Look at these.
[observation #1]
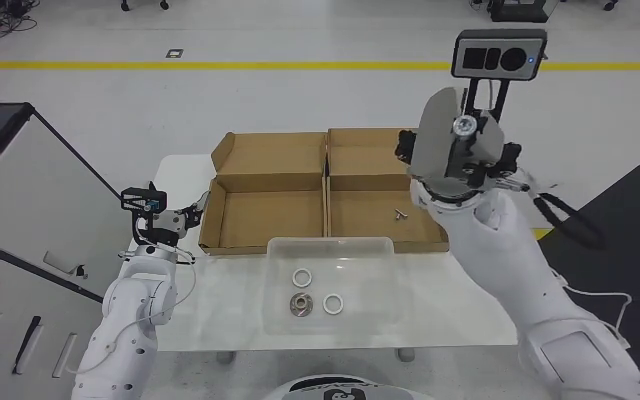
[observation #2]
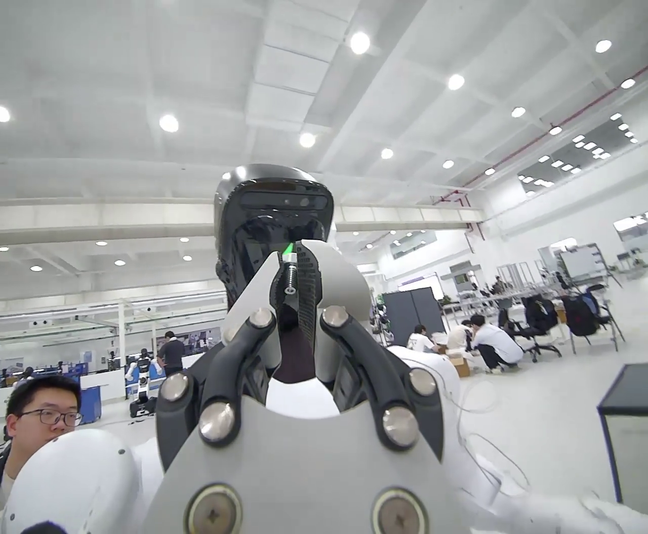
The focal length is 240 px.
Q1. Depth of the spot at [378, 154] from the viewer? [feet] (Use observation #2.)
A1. 17.2

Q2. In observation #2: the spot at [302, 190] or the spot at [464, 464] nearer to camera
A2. spot at [302, 190]

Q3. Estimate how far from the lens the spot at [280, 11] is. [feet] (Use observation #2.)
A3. 9.3

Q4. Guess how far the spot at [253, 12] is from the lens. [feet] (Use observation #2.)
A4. 9.2

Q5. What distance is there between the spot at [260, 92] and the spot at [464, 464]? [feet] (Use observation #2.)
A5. 14.9

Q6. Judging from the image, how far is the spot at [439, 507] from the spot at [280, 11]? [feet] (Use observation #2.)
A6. 13.7

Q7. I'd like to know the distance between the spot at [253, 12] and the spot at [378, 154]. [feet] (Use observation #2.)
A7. 11.0

